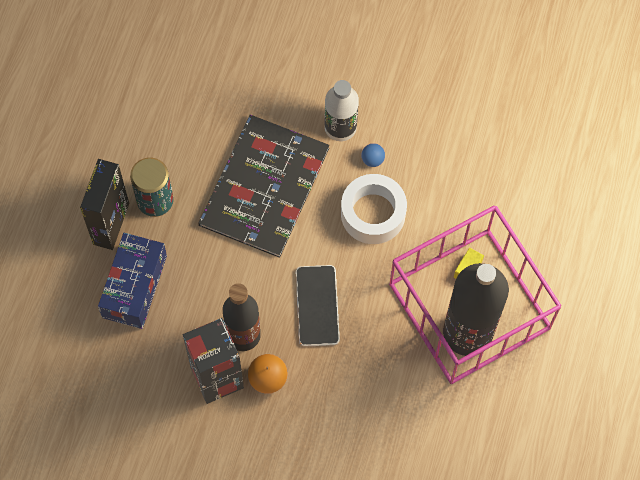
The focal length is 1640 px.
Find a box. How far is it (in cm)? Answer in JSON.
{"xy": [132, 280], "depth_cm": 280.9}
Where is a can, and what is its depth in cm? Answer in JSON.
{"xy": [152, 187], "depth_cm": 281.0}
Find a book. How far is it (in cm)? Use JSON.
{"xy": [264, 185], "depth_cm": 292.8}
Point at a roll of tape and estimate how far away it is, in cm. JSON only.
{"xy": [376, 188], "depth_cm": 291.3}
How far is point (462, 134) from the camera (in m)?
2.982
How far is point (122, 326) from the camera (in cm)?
284.9
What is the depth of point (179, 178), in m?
2.948
